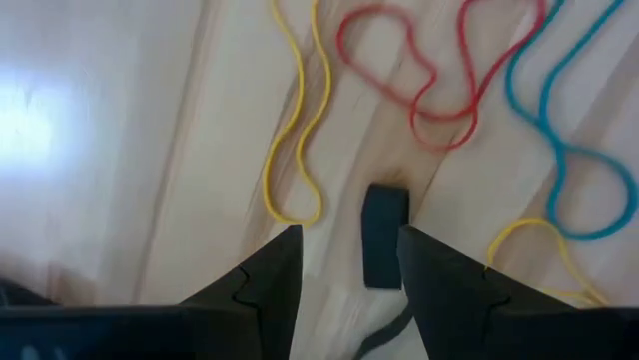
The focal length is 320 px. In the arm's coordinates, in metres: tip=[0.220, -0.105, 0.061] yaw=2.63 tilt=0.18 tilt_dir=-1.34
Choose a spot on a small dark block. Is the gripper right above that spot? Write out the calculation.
Small dark block: at (384, 235)
Going straight down, the gripper lands at: (357, 193)
Gap right in the image ≈ 0.015 m
Gap up in the image ≈ -0.019 m
Image right, in the arm's axes = (cos(yaw), sin(yaw)) = (cos(2.63), sin(2.63)) = (-0.872, 0.490)
Image up, in the arm's axes = (-sin(yaw), cos(yaw)) = (-0.490, -0.872)
Move = gap right × image right + gap up × image up = 0.015 × (-0.872, 0.490) + (-0.019) × (-0.490, -0.872) = (-0.004, 0.024) m
Goal = tip + move = (0.220, -0.105) + (-0.004, 0.024) = (0.216, -0.081) m
Length of the move = √((-0.004)² + 0.024²) = 0.024 m
Lined up (within 0.02 m)? 0.024 ≥ 0.02, so no
